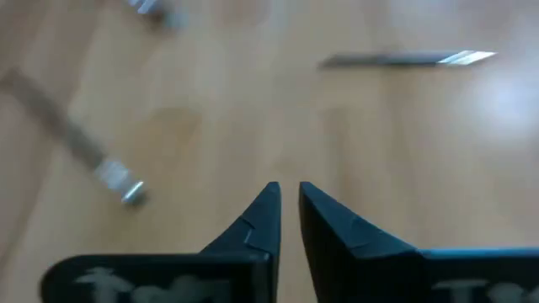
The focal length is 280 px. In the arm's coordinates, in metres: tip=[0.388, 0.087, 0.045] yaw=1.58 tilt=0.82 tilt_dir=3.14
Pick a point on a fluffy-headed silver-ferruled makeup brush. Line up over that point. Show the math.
Fluffy-headed silver-ferruled makeup brush: at (18, 84)
Where the gripper would land: (285, 224)
Gap right in the picture ≈ -0.178 m
Gap up in the picture ≈ 0.090 m
Picture right, in the arm's axes = (cos(yaw), sin(yaw)) = (cos(1.58), sin(1.58)) = (-0.009, 1.000)
Picture up, in the arm's axes = (-sin(yaw), cos(yaw)) = (-1.000, -0.009)
Move = gap right * picture right + gap up * picture up = -0.178 * (-0.009, 1.000) + 0.090 * (-1.000, -0.009) = (-0.088, -0.179) m
New position = tip + move = (0.388, 0.087) + (-0.088, -0.179) = (0.300, -0.092) m
Length of the move = sqrt((-0.088)^2 + (-0.179)^2) = 0.199 m
Lined up already (within 0.02 m)? 0.199 >= 0.02, so no
